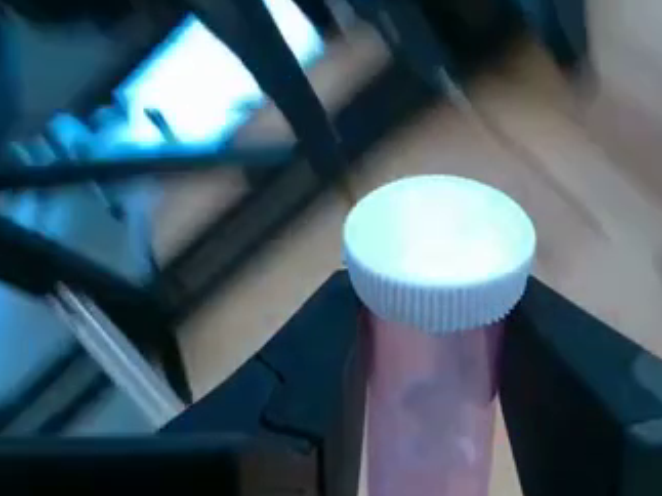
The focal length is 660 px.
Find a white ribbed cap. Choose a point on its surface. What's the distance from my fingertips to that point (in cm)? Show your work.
Where the fingertips would meet: at (436, 297), depth: about 10.9 cm
White ribbed cap: at (435, 230), depth: about 9.3 cm
Forward = object depth - fingertip depth = 9.3 - 10.9 = -1.6 cm
Right of the fingertips: about -0.2 cm
Down from the fingertips: about -1.2 cm
Straight-line distance = sqrt(forward^2 + right^2 + down^2) = sqrt((-1.6)^2 + (-0.2)^2 + (-1.2)^2) = 2.0 cm
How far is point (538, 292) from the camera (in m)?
0.095
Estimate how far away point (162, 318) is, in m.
0.551
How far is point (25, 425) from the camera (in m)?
0.598
